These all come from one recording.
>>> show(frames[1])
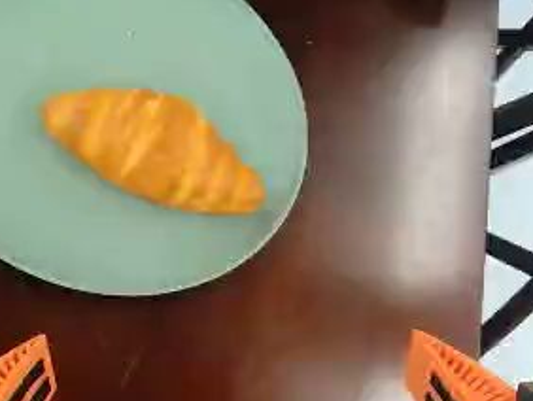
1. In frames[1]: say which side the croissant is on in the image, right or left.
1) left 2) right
1)
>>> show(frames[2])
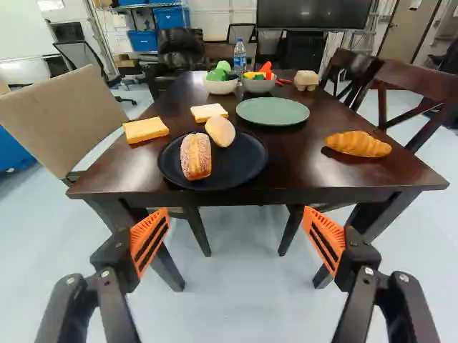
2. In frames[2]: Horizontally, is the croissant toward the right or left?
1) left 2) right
2)
